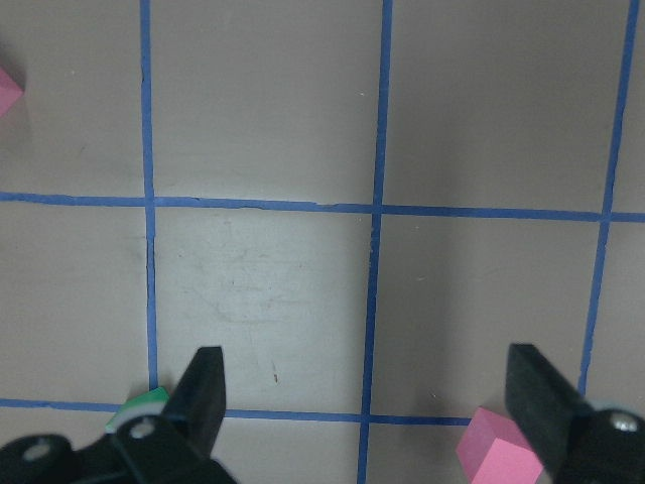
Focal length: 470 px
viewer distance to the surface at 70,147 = 48.6cm
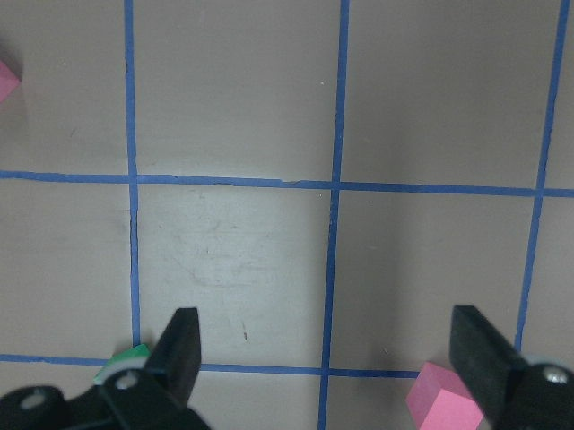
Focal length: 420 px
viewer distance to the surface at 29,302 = 52.1cm
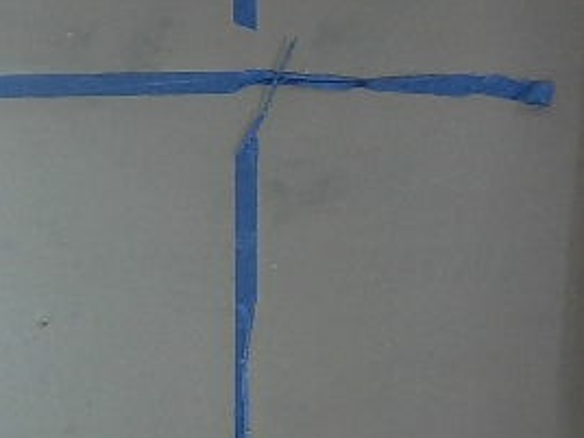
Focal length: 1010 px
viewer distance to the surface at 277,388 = 46.9cm
